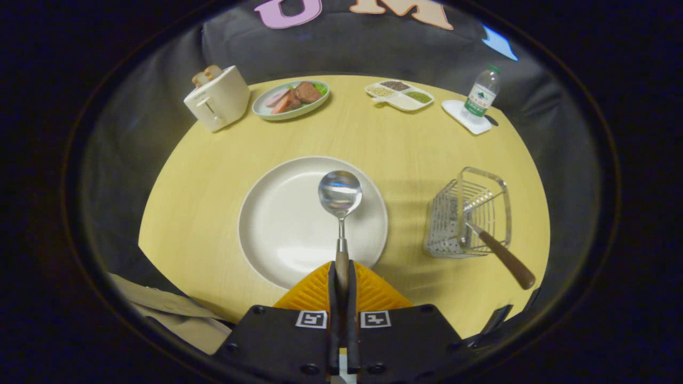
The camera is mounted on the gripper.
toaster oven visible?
Nope
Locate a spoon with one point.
x=340, y=194
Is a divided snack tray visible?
Yep
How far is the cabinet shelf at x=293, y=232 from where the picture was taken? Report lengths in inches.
I can't see the cabinet shelf here.
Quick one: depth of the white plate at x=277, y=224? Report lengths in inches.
9.7 inches
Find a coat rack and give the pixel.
No coat rack in view, so I can't say.
